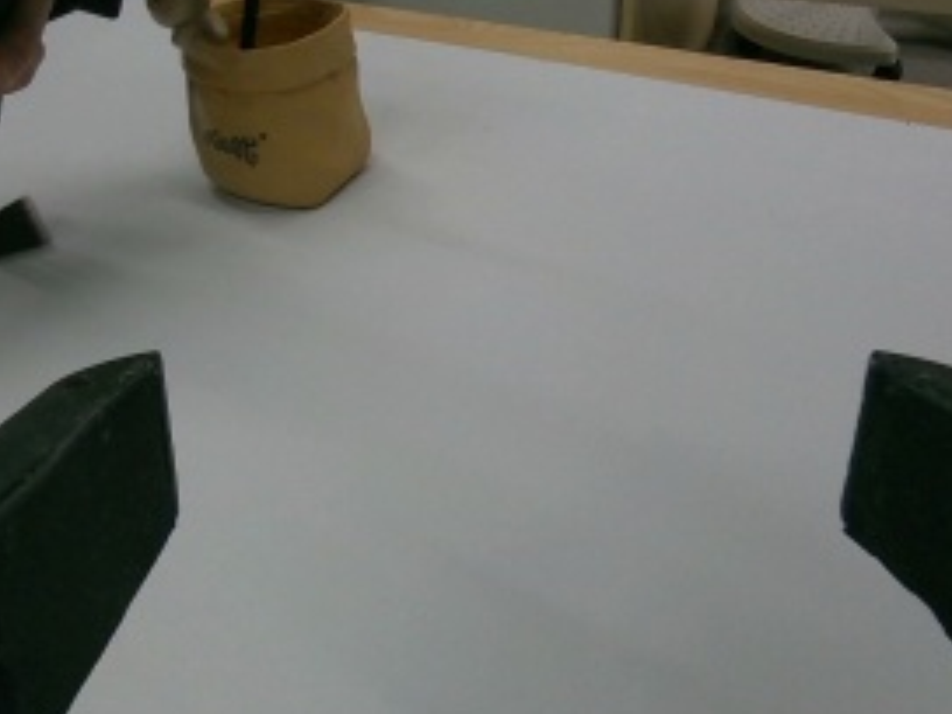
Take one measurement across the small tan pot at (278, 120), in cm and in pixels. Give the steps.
True span ≈ 7.8 cm
Opposite edges: (189, 117), (358, 89)
Span in the image = √((358 − 189)² + (117 − 89)²) = 171 px
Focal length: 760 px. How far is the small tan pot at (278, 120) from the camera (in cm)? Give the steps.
Distance from the camera = focal length × true span ÷ span in the image = 760 × 7.8 ÷ 171 = 34.7 cm
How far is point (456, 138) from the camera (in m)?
0.40
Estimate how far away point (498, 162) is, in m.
0.37
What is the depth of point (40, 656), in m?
0.07
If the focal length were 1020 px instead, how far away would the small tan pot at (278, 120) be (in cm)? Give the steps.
Distance from the camera = focal length × true span ÷ span in the image = 1020 × 7.8 ÷ 171 = 46.5 cm
